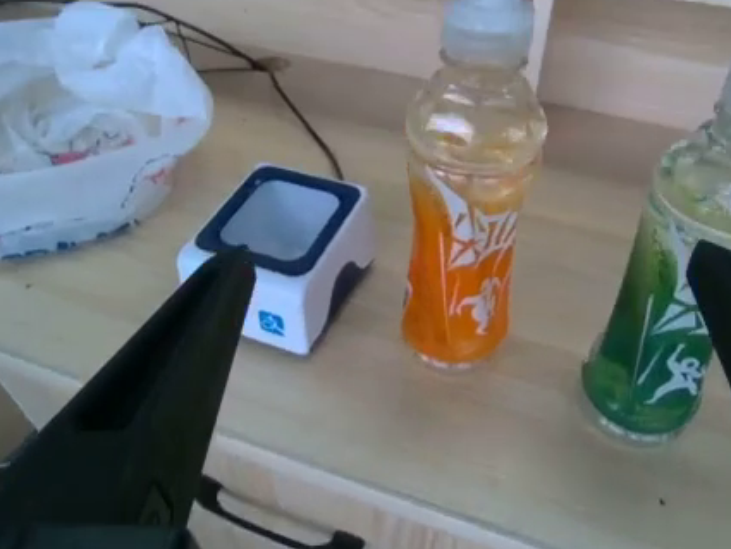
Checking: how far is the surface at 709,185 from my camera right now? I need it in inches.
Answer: 8.2
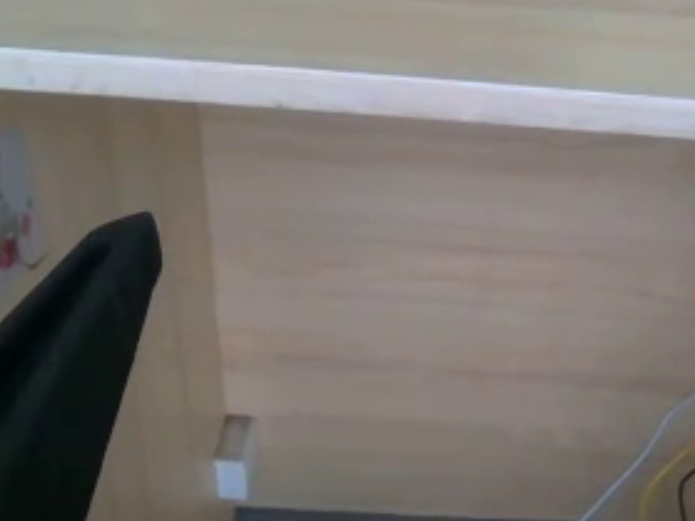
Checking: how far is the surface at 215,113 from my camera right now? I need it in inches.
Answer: 34.4
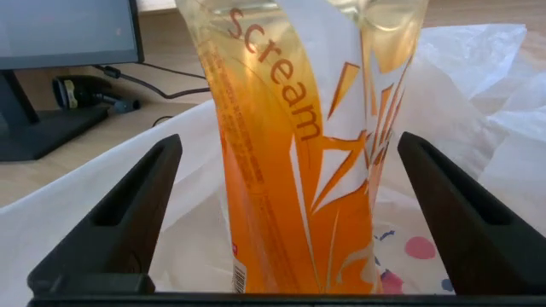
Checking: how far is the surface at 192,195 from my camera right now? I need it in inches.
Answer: 7.8
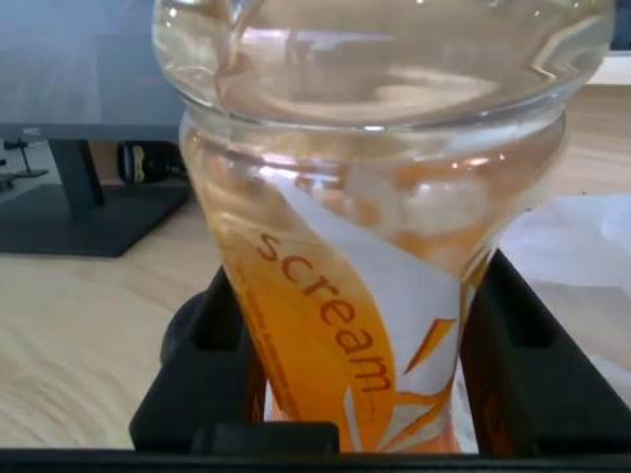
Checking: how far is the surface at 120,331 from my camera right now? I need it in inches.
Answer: 13.6
